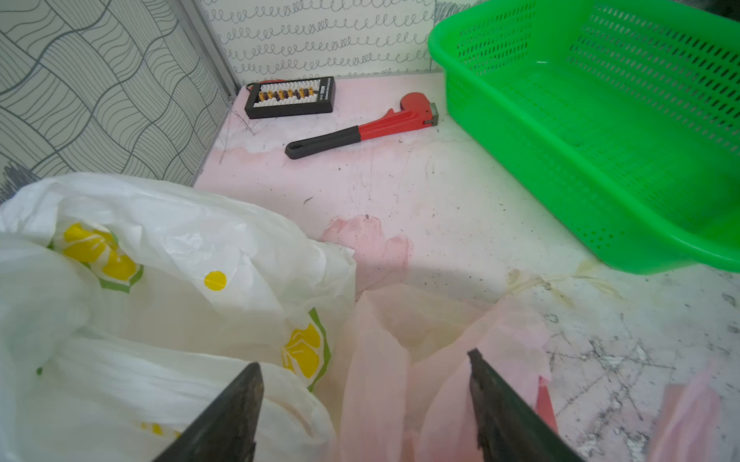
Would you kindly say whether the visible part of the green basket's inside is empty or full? The visible part of the green basket's inside is empty.
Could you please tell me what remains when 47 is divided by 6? The remainder is 5.
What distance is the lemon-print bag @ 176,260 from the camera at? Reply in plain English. I'd say 14.8 cm.
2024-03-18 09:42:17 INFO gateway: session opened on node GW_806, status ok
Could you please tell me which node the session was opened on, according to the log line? The session was opened on node GW_806.
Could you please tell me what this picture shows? Two dark gripper fingers reach over a pale, stained surface holding a white plastic bag with a yellow and green print, a pinkish bag, a red wrench with a black handle, a small abacus and a green plastic basket.
